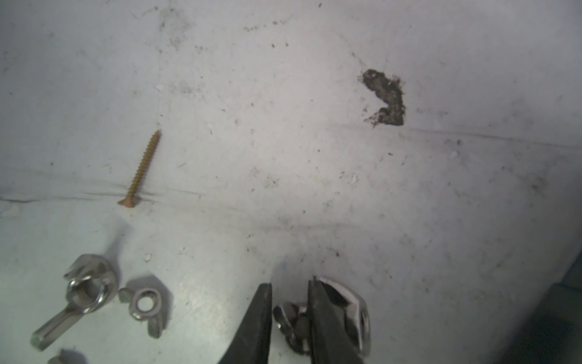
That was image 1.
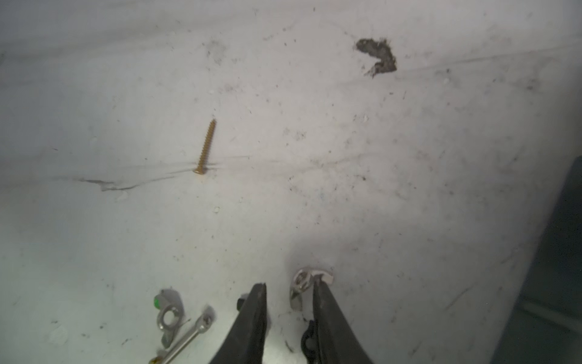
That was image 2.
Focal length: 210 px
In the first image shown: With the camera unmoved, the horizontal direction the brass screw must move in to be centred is right.
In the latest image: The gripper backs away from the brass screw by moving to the right.
